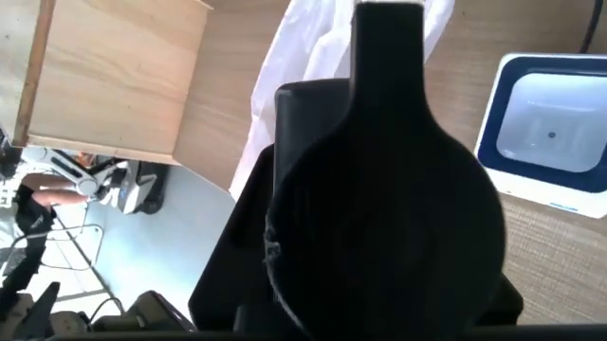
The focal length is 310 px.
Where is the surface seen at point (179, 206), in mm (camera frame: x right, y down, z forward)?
(-746, 234, 1872)

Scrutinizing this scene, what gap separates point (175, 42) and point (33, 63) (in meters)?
0.228

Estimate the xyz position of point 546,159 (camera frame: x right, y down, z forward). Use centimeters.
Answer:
(18.3, -0.6, 23.1)

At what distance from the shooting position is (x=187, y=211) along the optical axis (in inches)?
71.60

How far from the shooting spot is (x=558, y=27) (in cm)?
28.2

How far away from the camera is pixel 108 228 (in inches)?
94.59

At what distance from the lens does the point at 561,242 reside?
0.258m

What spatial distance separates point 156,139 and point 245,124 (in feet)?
0.766

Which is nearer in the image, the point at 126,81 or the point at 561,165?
the point at 561,165

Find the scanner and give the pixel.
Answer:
(550, 133)

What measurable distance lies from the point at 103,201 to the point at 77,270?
559mm

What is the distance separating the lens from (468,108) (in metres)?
0.320

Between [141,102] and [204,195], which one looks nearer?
[141,102]

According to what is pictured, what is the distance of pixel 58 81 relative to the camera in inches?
19.59

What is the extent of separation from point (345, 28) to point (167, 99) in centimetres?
41.1

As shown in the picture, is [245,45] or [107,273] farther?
[107,273]

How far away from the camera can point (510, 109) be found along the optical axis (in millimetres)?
249

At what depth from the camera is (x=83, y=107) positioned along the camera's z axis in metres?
0.533
